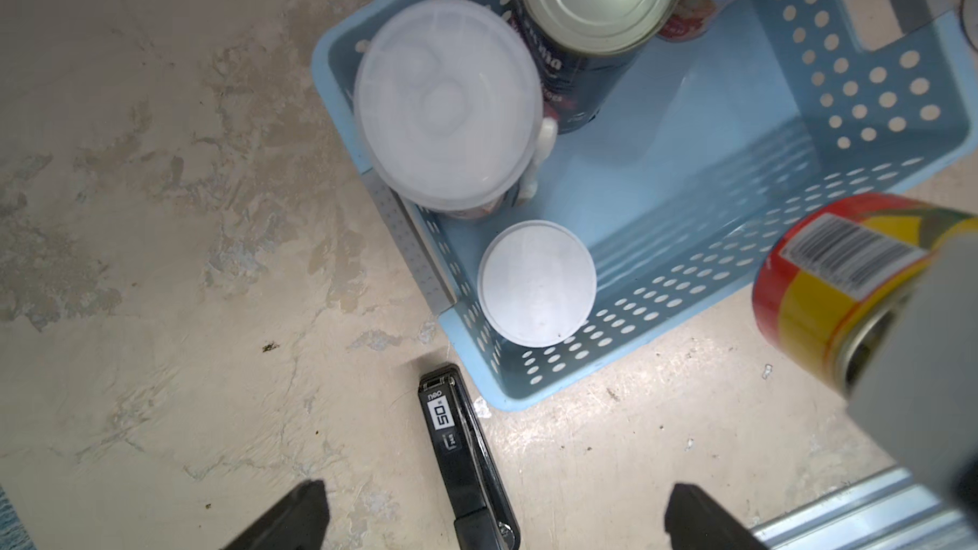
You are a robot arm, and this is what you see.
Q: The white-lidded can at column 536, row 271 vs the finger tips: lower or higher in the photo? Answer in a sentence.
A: In the photo, the white-lidded can at column 536, row 271 appears higher than the finger tips.
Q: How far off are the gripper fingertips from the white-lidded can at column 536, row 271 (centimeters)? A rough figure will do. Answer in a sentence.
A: Distance from the claw tips to the white-lidded can at column 536, row 271 is estimated at 12 cm.
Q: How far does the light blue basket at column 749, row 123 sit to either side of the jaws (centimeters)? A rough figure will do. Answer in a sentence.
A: Measured sideways from the fingers, the position of the light blue basket is 18 cm to the right.
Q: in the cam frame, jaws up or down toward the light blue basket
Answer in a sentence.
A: Aiming the end effector at the light blue basket requires, in the camera image, a move up.
